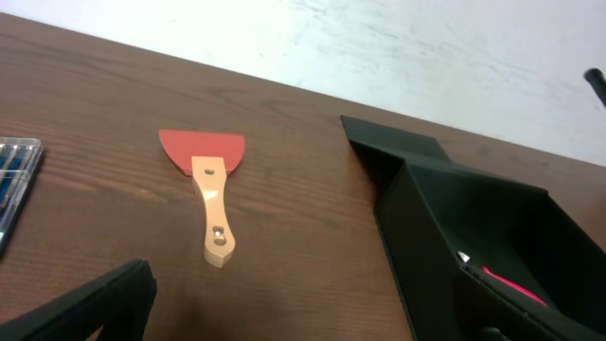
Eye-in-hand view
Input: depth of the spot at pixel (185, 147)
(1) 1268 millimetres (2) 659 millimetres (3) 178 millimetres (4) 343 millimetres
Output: 4
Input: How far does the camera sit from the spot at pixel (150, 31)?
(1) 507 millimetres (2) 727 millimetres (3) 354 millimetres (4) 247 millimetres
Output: 1
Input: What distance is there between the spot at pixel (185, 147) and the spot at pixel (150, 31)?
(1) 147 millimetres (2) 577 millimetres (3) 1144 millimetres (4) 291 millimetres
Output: 4
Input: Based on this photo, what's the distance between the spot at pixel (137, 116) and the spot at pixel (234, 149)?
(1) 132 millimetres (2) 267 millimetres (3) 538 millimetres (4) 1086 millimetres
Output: 1
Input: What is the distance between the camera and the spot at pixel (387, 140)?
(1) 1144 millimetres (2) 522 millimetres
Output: 2
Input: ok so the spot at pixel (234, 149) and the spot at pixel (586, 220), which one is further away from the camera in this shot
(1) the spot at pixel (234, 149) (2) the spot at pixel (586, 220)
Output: 2
